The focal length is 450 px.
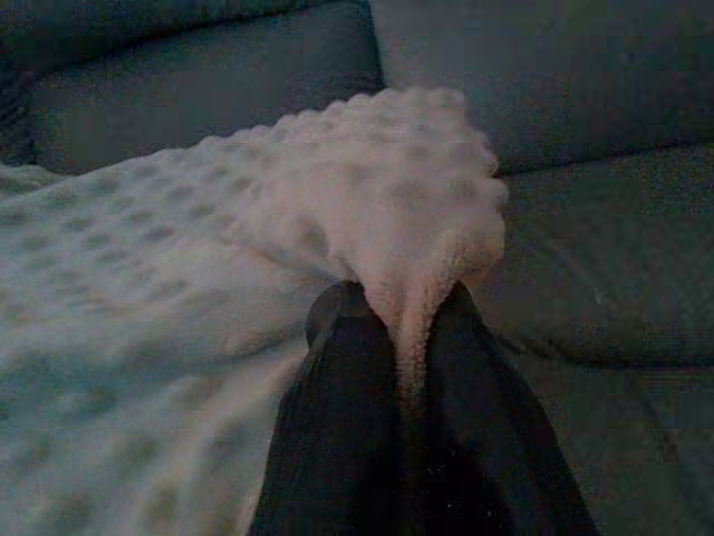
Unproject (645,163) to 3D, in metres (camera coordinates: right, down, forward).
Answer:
(0.305, -0.105, 0.475)

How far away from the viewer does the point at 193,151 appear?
0.19 meters

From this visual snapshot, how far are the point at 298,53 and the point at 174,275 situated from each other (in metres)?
0.53

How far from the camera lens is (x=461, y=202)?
3.84 inches

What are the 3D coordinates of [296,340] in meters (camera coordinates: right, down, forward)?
(-0.014, 0.017, 0.102)

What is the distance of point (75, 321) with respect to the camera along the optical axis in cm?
11.1

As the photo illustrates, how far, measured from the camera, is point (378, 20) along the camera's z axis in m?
0.56

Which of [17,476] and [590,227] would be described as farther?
[590,227]

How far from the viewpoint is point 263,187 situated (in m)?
0.15

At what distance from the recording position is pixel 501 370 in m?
0.06

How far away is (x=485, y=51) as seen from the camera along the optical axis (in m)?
0.53

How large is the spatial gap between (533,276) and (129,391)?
343 mm

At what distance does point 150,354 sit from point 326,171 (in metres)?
0.06

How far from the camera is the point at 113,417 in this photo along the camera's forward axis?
0.10 meters

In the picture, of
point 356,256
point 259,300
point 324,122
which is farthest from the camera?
point 324,122

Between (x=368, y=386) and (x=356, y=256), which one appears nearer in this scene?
(x=368, y=386)

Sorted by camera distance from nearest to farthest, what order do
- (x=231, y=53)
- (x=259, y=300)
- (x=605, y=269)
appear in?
(x=259, y=300) → (x=605, y=269) → (x=231, y=53)

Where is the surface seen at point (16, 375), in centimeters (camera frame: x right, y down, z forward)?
(-7.5, 2.5, 9.9)

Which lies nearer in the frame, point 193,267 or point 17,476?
point 17,476

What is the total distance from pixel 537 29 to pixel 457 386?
0.57 metres

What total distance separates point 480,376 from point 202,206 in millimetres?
127

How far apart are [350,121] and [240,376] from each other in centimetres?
10.3

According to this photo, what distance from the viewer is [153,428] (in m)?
0.09
